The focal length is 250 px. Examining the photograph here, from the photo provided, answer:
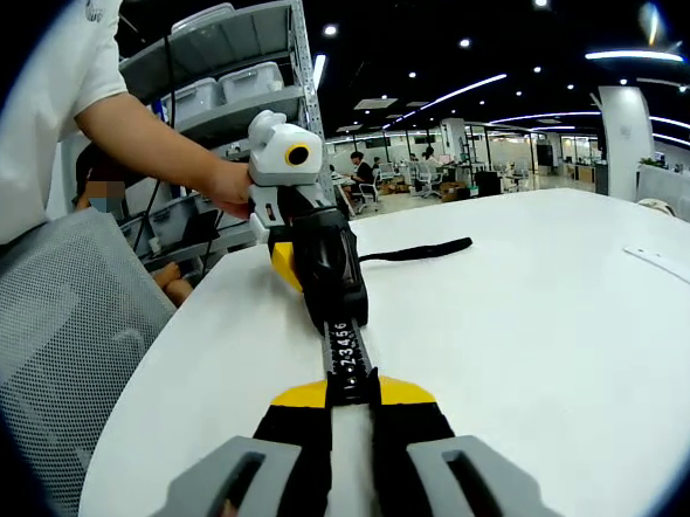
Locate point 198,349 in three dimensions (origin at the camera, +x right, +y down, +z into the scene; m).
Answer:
(-0.130, 0.079, 0.181)

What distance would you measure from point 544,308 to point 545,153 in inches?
273.59

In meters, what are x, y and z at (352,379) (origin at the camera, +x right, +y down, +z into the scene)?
(0.003, 0.061, 0.114)

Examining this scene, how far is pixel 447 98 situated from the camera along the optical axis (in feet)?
14.553

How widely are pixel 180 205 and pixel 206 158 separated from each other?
1.085 metres

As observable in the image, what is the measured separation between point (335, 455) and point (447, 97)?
19.872 ft

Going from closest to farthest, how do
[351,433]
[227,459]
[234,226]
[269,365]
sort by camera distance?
[227,459] → [351,433] → [269,365] → [234,226]

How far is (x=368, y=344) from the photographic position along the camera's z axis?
157 mm

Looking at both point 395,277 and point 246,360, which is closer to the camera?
point 246,360

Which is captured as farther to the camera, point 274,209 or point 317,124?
point 317,124

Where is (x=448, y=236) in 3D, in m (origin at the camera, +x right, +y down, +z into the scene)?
(0.148, -0.032, 0.334)

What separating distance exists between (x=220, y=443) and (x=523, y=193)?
2.781 ft

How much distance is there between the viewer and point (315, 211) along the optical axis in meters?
0.188

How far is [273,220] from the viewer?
24.8 cm

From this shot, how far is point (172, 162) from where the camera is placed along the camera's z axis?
254 mm

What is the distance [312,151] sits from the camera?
0.243m

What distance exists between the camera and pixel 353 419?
0.103 metres

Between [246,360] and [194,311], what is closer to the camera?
[246,360]

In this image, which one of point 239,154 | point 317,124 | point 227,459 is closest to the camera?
point 227,459

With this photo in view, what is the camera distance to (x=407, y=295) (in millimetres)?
207

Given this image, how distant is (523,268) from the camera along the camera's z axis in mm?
201

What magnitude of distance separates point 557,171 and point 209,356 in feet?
23.509

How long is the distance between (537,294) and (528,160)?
6802 millimetres
